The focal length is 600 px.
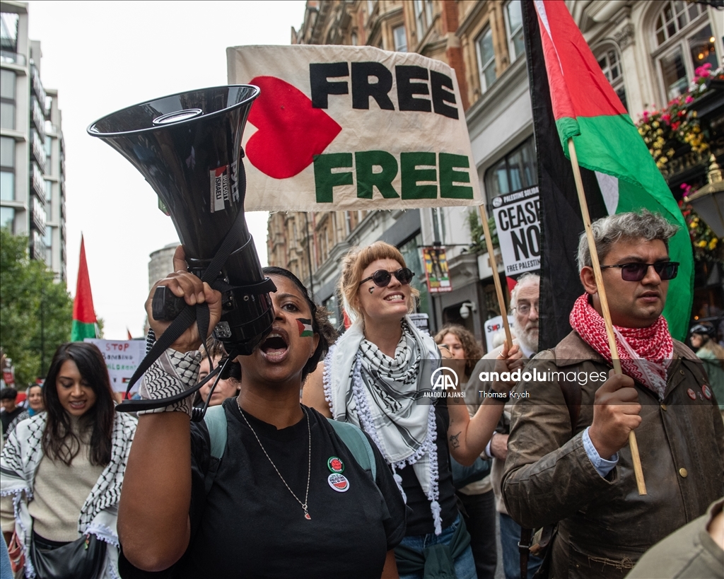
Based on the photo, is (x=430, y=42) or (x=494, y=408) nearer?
(x=494, y=408)

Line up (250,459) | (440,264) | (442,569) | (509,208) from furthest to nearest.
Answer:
1. (440,264)
2. (509,208)
3. (442,569)
4. (250,459)

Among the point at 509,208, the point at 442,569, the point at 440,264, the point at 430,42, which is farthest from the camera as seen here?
the point at 430,42

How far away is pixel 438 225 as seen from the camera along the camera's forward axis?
17.7m

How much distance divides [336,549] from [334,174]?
2.25 m

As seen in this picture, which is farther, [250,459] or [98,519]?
[98,519]

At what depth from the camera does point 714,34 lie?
9195 millimetres

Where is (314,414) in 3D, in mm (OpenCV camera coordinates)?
(-167, 443, 2135)

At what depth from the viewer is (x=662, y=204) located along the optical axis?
9.37 ft

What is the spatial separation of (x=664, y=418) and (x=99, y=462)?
9.89ft

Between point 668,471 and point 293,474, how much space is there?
1.27 metres

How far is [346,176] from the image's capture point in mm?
3463

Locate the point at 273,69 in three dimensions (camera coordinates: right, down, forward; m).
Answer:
(-0.50, -1.25, 3.42)

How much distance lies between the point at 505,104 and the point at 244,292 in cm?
1457

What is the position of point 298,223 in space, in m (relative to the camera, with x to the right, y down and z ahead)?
(-4.49, -4.71, 42.72)

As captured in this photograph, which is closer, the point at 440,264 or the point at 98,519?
the point at 98,519

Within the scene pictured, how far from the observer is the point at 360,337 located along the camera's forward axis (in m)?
3.07

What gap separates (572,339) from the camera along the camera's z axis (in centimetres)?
233

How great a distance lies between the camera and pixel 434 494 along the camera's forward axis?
9.20 ft

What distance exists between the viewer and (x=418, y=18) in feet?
64.5

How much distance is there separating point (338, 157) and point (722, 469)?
2.39 meters

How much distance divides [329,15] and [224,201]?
31598 mm

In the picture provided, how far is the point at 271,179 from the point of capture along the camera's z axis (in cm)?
334
